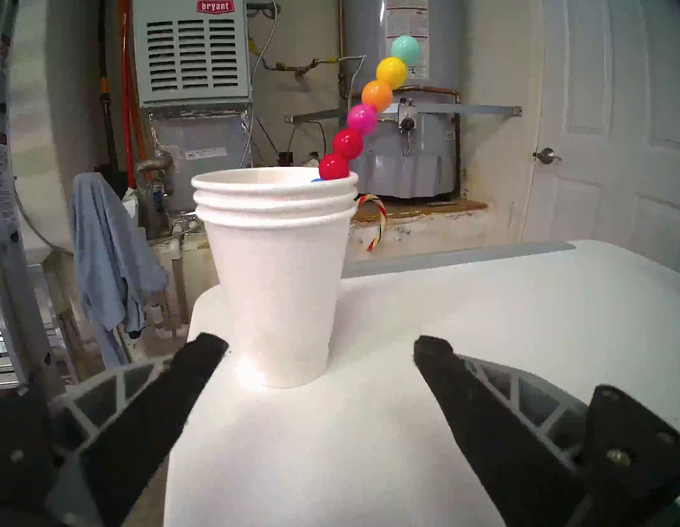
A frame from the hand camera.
From where the camera is, is the spot at pixel (94, 165) the more distant one compared to the spot at pixel (494, 454)?
yep
From where the camera is, is the spot at pixel (255, 465) the more distant one compared to the spot at pixel (154, 121)?
nope
From where the camera is, is the spot at pixel (54, 146) the more distant one compared to the spot at pixel (342, 23)?
nope
What's the depth to the spot at pixel (292, 466) in centimetres? Digits only.
14.1
How far from the spot at pixel (54, 146) is the spot at pixel (255, 465) in centimetres? Digits only.
113.6
